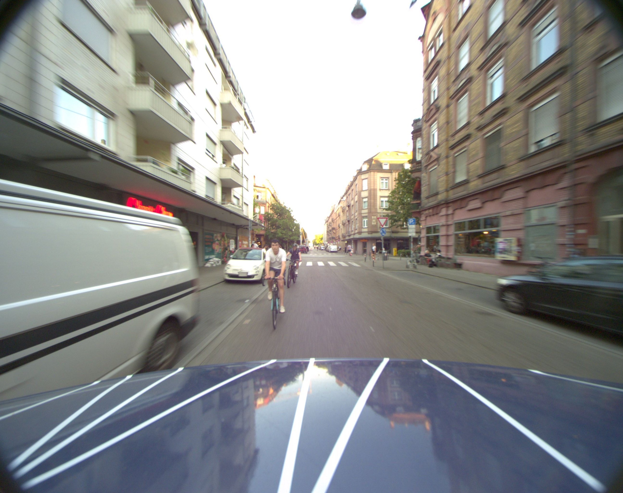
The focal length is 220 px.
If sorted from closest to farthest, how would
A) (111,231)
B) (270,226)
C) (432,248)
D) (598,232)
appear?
(111,231) → (598,232) → (432,248) → (270,226)

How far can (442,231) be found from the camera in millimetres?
15162

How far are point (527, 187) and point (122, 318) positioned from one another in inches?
534

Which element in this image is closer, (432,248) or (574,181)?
(574,181)

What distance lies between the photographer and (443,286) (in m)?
9.45

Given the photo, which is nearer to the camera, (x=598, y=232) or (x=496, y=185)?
(x=598, y=232)

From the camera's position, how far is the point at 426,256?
638 inches

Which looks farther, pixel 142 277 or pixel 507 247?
pixel 507 247

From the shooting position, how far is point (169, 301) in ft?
9.05

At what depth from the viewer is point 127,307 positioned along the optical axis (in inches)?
83.3

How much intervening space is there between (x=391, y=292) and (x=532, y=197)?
7501mm

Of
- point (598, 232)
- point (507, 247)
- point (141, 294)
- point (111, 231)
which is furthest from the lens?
point (507, 247)

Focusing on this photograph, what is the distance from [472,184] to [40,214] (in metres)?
16.0

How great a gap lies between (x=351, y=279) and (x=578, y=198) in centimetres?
870

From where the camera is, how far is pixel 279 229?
45903mm

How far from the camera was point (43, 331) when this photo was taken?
1.46 meters

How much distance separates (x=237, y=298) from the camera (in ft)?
23.5

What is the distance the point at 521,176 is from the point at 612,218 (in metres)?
3.27

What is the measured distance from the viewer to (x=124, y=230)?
229 centimetres

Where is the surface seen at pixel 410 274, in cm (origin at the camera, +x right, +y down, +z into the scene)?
(588, 155, 1318)

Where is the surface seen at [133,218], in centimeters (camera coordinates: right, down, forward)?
(-701, -117, 853)

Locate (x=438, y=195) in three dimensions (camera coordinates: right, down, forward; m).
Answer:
(9.04, -3.81, 15.76)

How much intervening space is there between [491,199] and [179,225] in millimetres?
16336
